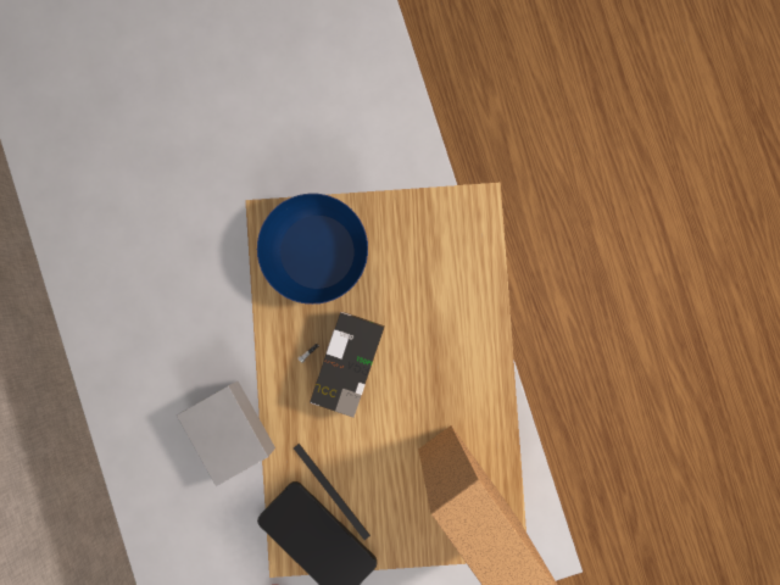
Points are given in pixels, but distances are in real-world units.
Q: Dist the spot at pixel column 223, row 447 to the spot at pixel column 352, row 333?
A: 0.200 meters.
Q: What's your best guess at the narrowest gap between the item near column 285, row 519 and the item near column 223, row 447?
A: 0.046 meters.
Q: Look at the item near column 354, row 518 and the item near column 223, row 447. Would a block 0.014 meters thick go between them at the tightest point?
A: Yes.
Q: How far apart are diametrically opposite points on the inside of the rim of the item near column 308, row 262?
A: 0.126 meters.
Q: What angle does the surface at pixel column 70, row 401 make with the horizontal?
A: 90 deg.
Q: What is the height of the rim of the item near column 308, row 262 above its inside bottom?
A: 0.039 meters.
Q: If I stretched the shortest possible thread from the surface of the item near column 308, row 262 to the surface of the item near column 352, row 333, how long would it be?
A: 0.016 meters.
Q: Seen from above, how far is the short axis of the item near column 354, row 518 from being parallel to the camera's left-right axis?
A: 37 deg.
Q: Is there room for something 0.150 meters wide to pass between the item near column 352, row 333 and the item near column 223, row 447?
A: No.
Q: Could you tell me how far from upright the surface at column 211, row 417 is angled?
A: 90 deg.
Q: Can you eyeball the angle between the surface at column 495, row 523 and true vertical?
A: 90 deg.
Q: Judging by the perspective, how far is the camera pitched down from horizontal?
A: 89 deg.
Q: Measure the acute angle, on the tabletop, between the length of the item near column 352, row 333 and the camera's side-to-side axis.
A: 71 deg.
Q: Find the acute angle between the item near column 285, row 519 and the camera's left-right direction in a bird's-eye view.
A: 44 deg.
